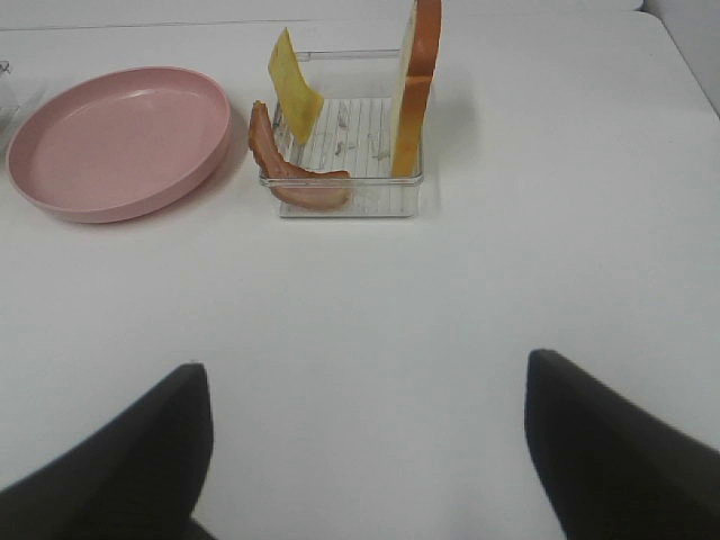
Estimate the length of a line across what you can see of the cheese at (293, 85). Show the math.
Physical size ≈ 8.9 cm
Opposite edges: (275, 45), (313, 130)
Size in pixels = √((313 − 275)² + (130 − 45)²) = 93 px
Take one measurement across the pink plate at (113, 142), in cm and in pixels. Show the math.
Physical size ≈ 19.6 cm
Opposite edges: (9, 174), (232, 118)
Size in pixels = √((232 − 9)² + (174 − 118)²) = 230 px
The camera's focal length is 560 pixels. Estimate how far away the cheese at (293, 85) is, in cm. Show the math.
Depth = focal length × physical size / size in pixels = 560 × 8.9 / 93 = 53.6 cm
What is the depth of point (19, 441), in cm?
36.5
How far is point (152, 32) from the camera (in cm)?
68.2
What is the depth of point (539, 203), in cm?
47.6
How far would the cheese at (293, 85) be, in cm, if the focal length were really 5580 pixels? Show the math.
Depth = focal length × physical size / size in pixels = 5580 × 8.9 / 93 = 534.0 cm
